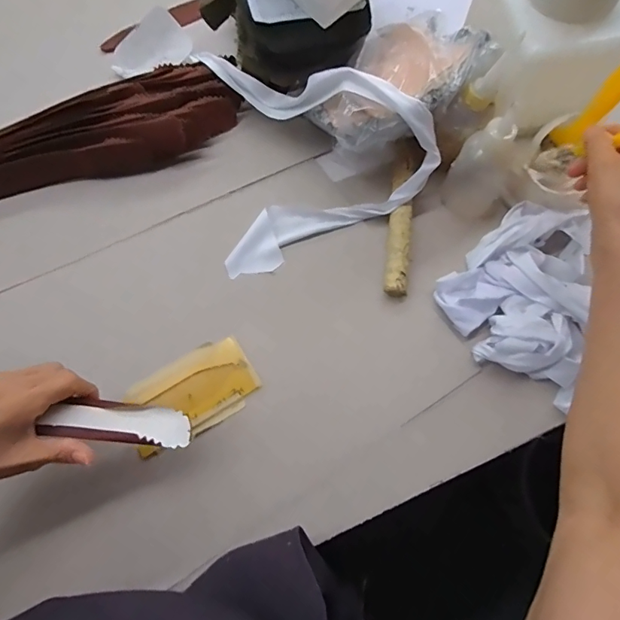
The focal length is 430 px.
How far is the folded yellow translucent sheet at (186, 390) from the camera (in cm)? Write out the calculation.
Edges: (125, 402), (232, 337)
True span ≈ 13.4 cm
Span in the image = √((232 − 125)² + (402 − 337)²) = 125 px
Distance from the camera = focal length × true span / span in the image = 430 × 13.4 / 125 = 46.1 cm
